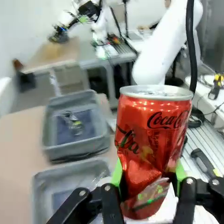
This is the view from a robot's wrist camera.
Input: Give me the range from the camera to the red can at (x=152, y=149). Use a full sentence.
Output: The z-distance from the camera to the red can at (x=152, y=149) is 10.2 centimetres.
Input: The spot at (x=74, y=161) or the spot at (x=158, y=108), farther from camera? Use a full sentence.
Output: In this photo, of the spot at (x=74, y=161) and the spot at (x=158, y=108), the more distant one is the spot at (x=74, y=161).
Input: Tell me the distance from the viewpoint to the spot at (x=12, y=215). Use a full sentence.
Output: Looking through the camera, the spot at (x=12, y=215) is about 38.0 centimetres away.
